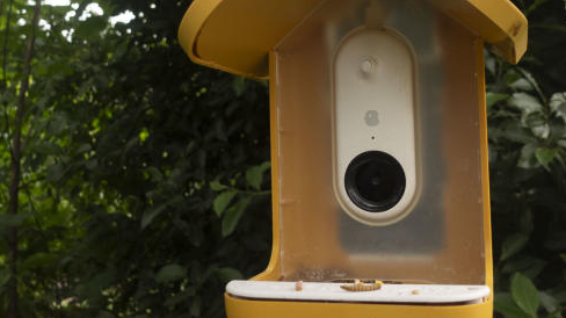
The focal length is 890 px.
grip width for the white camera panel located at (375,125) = 1.7 inches.
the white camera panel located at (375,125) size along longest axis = 4.1 inches.
